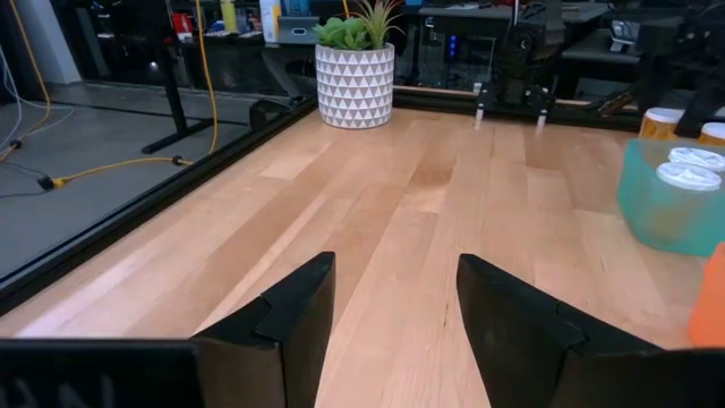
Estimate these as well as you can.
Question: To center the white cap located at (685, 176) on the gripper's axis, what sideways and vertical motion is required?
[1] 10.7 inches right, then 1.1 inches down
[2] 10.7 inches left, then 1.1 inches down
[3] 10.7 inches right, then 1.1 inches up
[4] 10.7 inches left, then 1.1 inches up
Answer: [1] 10.7 inches right, then 1.1 inches down

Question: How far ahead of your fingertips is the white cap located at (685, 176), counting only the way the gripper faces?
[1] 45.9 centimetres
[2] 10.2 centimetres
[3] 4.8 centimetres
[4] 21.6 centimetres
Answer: [4] 21.6 centimetres

